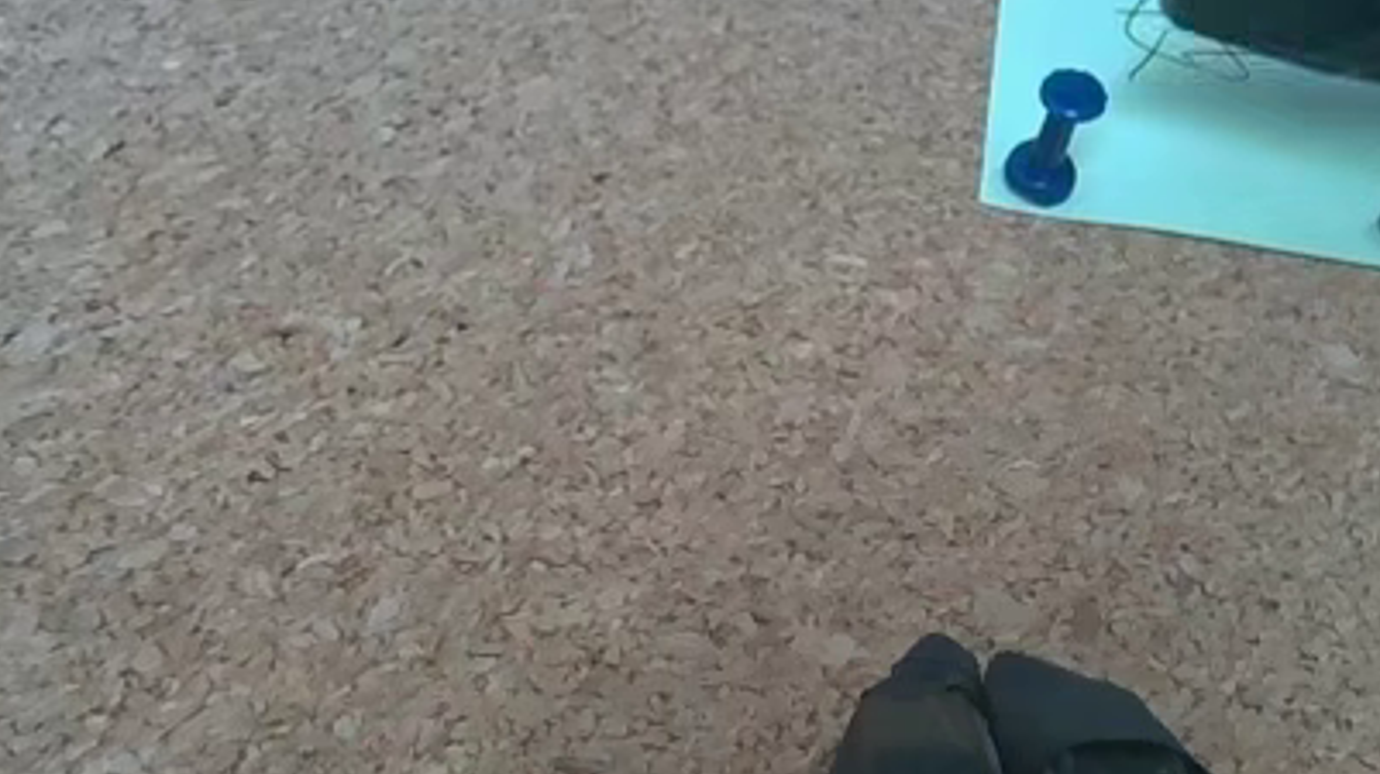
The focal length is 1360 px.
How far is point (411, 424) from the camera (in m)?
0.12
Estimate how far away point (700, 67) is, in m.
0.15
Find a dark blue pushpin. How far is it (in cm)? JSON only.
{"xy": [1044, 177], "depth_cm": 14.3}
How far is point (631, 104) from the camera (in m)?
0.14
